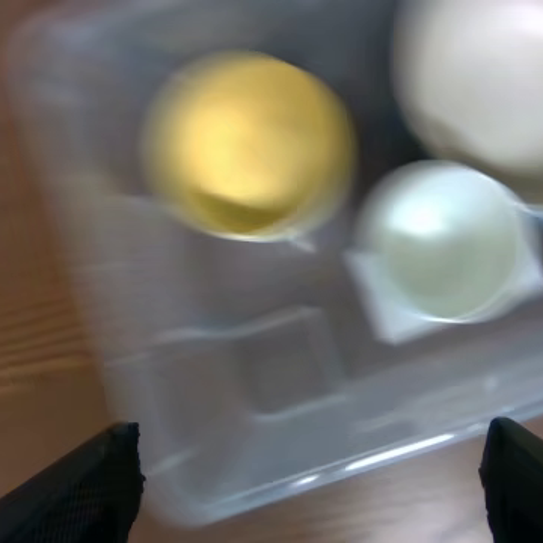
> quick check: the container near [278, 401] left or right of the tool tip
left
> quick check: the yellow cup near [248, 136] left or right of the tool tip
left
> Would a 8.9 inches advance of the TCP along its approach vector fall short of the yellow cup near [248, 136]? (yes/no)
yes
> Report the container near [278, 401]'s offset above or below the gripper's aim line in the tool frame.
down: 18.3 centimetres
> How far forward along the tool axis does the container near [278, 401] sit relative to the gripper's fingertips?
about 22.3 centimetres
